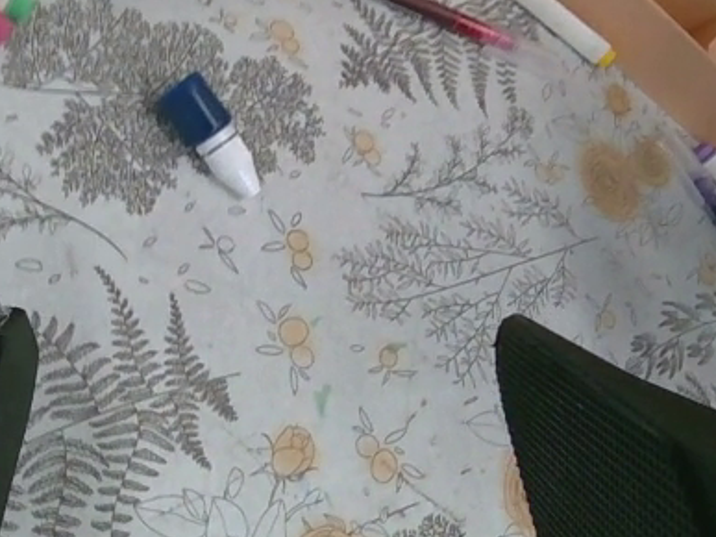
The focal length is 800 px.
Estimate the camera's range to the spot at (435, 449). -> 12.7 in.
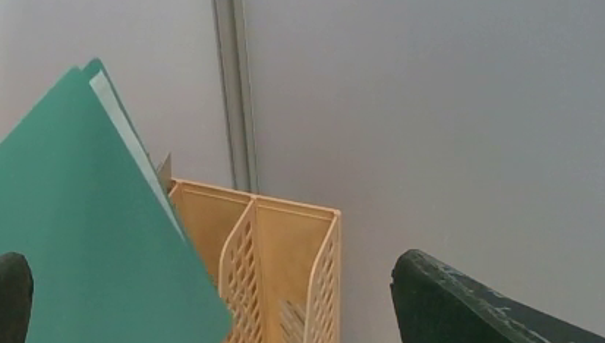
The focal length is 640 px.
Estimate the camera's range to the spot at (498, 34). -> 16.6 in.
